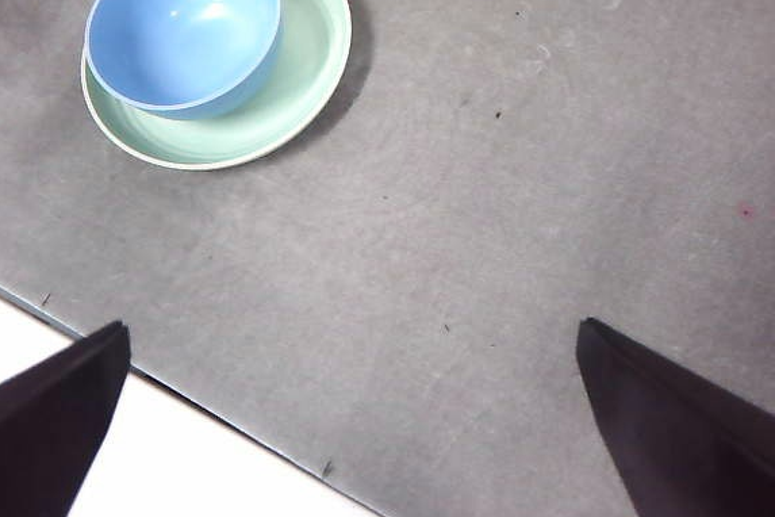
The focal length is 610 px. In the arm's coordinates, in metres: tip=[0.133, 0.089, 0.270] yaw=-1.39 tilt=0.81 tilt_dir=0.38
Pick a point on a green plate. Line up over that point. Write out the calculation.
Green plate: pixel (317, 18)
Spot straight below the gripper: (437, 422)
Offset right in the image ≈ -0.072 m
Offset up in the image ≈ 0.274 m
Image right, in the arm's axes = (cos(yaw), sin(yaw)) = (cos(-1.39), sin(-1.39)) = (0.180, -0.984)
Image up, in the arm's axes = (-sin(yaw), cos(yaw)) = (0.984, 0.180)
Move = offset right × image right + offset up × image up = -0.072 × (0.180, -0.984) + 0.274 × (0.984, 0.180) = (0.257, 0.120) m
Goal = tip + move = (0.133, 0.089) + (0.257, 0.120) = (0.390, 0.209) m
Distance to move = √(0.257² + 0.120²) = 0.284 m
Lined up before the move (within 0.02 m)? 0.284 ≥ 0.02, so no
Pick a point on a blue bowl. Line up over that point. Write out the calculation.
Blue bowl: pixel (181, 42)
Spot straight below the gripper: (437, 422)
Offset right in the image ≈ -0.176 m
Offset up in the image ≈ 0.266 m
Image right, in the arm's axes = (cos(yaw), sin(yaw)) = (cos(-1.39), sin(-1.39)) = (0.180, -0.984)
Image up, in the arm's axes = (-sin(yaw), cos(yaw)) = (0.984, 0.180)
Move = offset right × image right + offset up × image up = -0.176 × (0.180, -0.984) + 0.266 × (0.984, 0.180) = (0.230, 0.221) m
Goal = tip + move = (0.133, 0.089) + (0.230, 0.221) = (0.363, 0.310) m
Distance to move = √(0.230² + 0.221²) = 0.319 m
Lined up before the move (within 0.02 m)? 0.319 ≥ 0.02, so no
